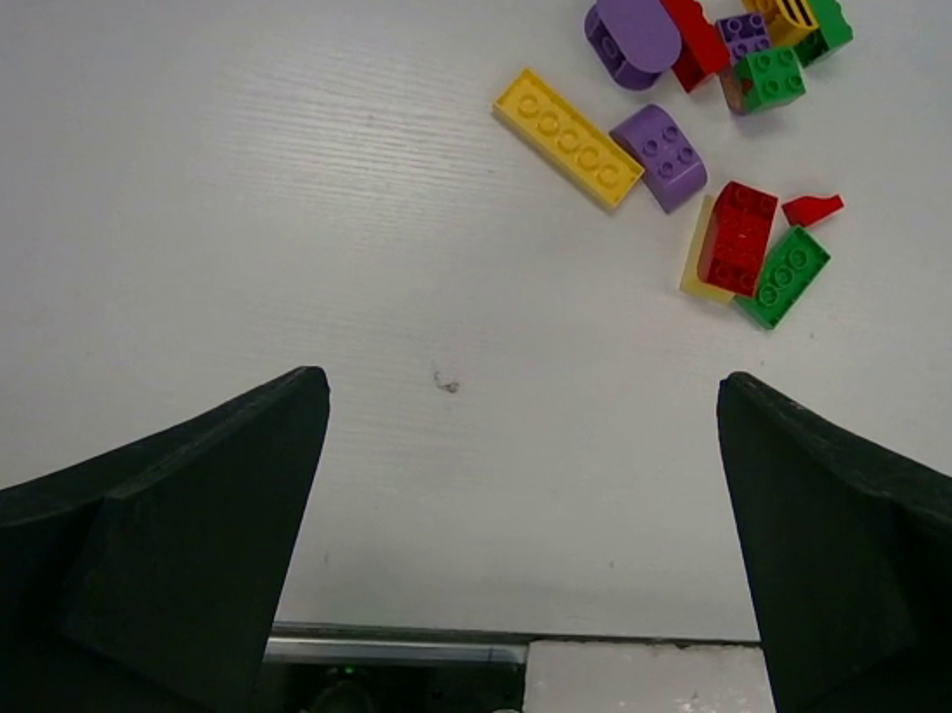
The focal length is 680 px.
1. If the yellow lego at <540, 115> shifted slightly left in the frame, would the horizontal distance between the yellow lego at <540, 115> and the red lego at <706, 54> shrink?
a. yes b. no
b. no
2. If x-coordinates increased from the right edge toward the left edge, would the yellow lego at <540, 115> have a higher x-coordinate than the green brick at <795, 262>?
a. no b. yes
b. yes
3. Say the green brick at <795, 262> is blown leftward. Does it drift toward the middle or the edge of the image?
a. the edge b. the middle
b. the middle
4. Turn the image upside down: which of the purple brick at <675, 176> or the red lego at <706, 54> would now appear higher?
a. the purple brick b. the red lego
a. the purple brick
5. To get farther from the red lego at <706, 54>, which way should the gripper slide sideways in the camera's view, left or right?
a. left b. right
a. left
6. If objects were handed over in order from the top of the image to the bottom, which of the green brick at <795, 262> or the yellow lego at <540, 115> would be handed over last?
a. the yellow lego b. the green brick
b. the green brick
